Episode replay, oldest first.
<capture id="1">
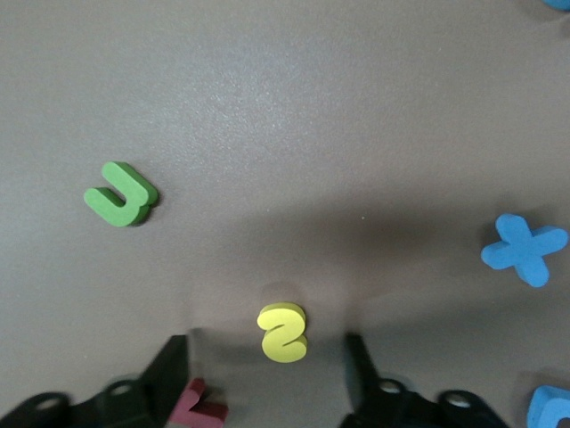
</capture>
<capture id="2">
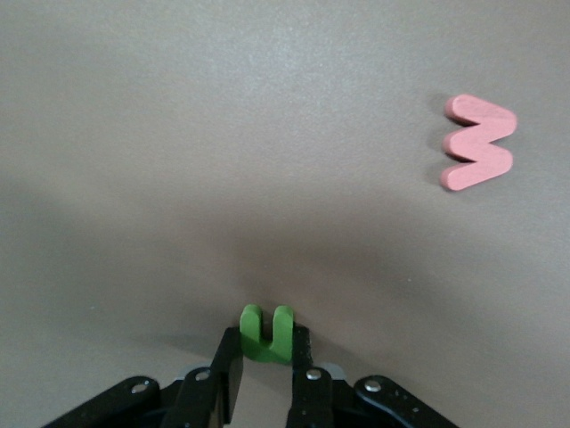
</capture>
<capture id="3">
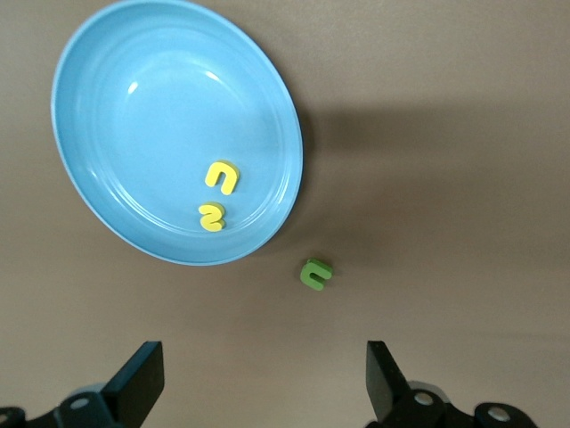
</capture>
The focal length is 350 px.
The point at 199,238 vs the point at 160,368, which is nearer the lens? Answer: point at 160,368
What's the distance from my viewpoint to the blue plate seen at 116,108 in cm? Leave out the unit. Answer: 27.1
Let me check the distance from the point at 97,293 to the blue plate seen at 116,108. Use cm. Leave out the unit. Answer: 20.3
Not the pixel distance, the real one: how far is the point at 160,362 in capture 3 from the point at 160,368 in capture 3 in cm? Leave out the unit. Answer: 0.3
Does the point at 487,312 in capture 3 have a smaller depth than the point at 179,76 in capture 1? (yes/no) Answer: No.
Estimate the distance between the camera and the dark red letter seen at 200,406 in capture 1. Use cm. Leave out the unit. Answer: 16.1
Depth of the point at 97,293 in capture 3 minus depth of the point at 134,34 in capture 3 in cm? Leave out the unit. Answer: 12.5
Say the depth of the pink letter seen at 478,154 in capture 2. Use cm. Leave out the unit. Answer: 13.0
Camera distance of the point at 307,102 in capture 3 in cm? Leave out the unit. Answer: 25.0
